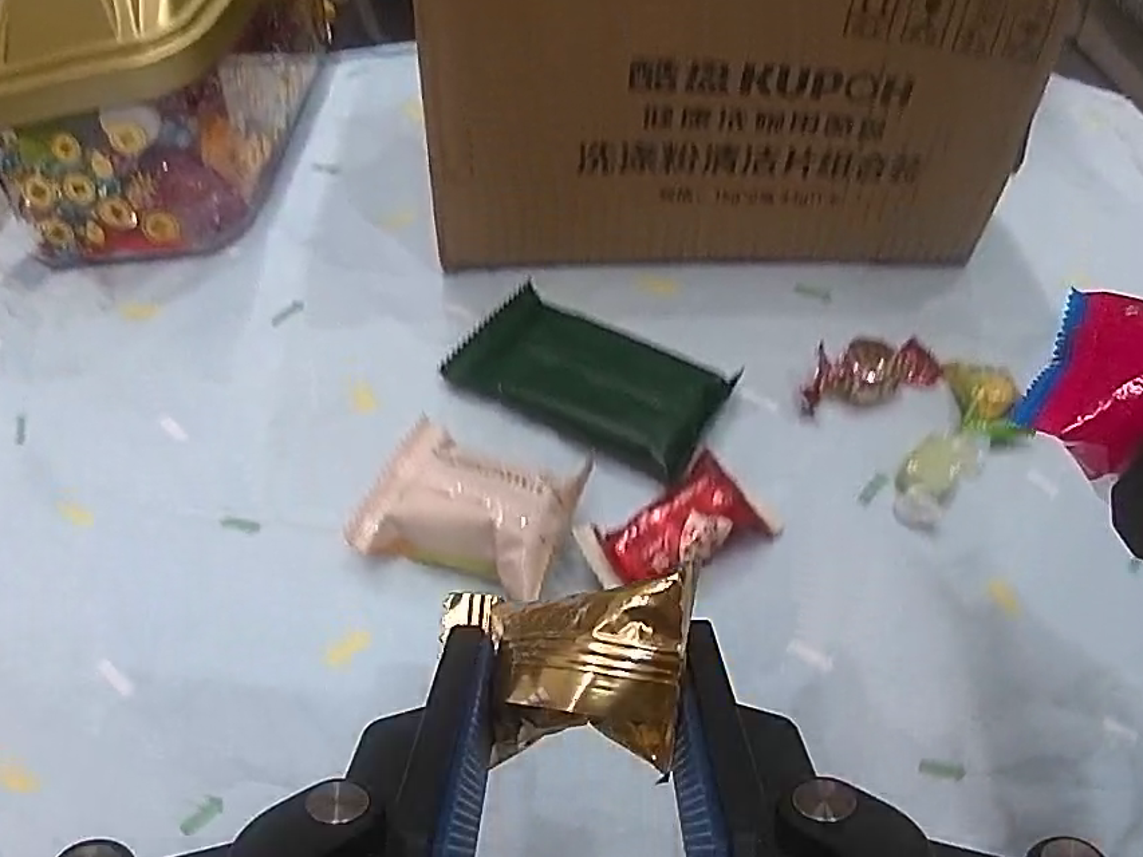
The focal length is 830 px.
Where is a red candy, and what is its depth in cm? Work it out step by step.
Location: (688, 522)
Endpoints: (598, 579), (742, 491)
Size in the image = √((742 - 598)² + (579 - 491)²) = 169 px
Actual size ≈ 5.1 cm
Depth = focal length × actual size / size in the image = 830 × 5.1 / 169 = 25.0 cm
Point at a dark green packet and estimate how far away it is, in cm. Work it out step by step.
Location: (568, 371)
Endpoints: (478, 327), (705, 430)
Size in the image = √((705 - 478)² + (430 - 327)²) = 249 px
Actual size ≈ 8.8 cm
Depth = focal length × actual size / size in the image = 830 × 8.8 / 249 = 29.3 cm
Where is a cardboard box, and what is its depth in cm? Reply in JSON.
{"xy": [688, 39], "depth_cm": 24.2}
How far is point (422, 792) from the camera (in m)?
0.08
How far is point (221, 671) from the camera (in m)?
0.22
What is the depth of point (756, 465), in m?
0.27
